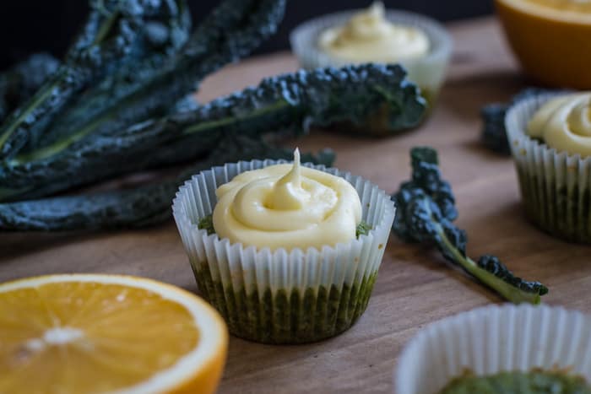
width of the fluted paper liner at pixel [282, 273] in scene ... 2 inches.
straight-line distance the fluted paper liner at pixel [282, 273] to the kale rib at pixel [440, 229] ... 3 inches.
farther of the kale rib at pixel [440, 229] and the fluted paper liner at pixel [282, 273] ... The kale rib.
